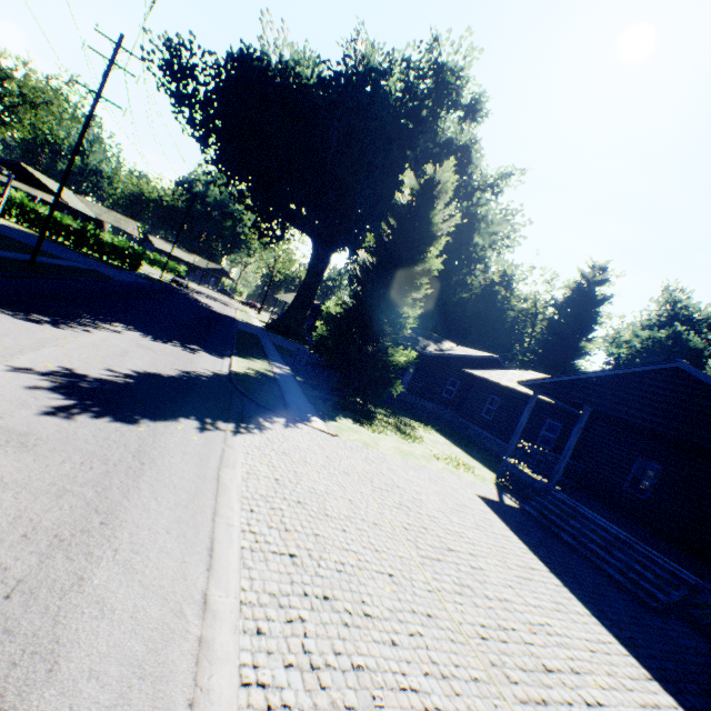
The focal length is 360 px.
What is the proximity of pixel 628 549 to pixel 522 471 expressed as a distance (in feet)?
15.0

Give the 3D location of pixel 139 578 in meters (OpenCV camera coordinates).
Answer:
(-2.23, 2.30, 3.68)

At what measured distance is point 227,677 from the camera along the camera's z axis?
310cm

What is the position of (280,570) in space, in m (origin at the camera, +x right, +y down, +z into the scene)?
(-0.98, 2.80, 4.62)

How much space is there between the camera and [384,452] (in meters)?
12.5

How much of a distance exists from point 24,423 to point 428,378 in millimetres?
25086

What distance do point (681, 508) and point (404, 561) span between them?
1456 centimetres

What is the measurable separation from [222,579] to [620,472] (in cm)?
1859

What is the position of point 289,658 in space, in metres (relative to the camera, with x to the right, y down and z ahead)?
(-0.65, 3.00, 3.52)

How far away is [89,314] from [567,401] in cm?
1973

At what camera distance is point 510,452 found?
635 inches

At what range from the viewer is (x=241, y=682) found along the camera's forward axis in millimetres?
3109

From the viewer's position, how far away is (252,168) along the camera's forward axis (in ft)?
115

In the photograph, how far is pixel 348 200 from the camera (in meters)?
37.4

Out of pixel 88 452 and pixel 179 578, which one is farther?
pixel 88 452

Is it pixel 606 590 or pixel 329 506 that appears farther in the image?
pixel 606 590

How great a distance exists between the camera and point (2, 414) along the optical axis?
534cm

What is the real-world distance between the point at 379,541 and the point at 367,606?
1.81 meters

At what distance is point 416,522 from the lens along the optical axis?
26.1 ft

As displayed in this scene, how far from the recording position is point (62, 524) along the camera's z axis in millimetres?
3912

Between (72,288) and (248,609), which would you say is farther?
(72,288)

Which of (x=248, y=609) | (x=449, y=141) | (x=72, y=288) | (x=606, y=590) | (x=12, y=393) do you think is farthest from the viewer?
(x=449, y=141)

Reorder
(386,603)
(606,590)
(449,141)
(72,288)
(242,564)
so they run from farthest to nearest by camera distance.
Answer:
(449,141)
(72,288)
(606,590)
(386,603)
(242,564)
